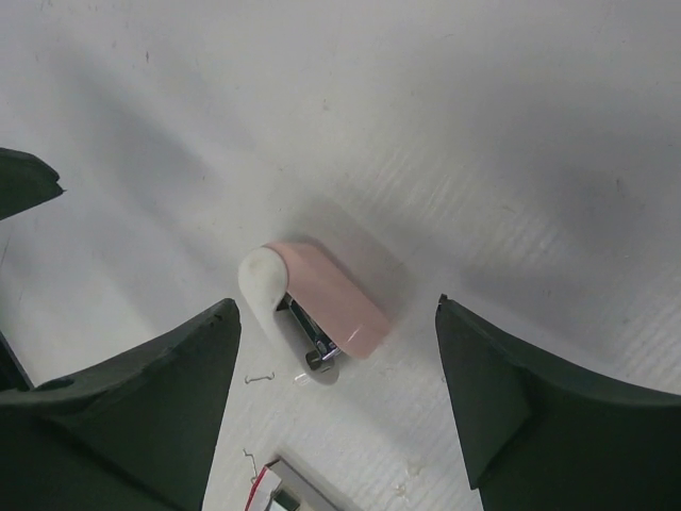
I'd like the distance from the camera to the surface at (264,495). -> 8 in
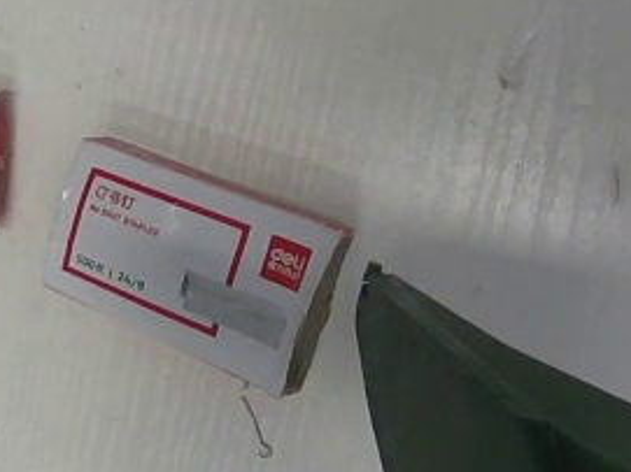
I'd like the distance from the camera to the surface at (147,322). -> 8 in
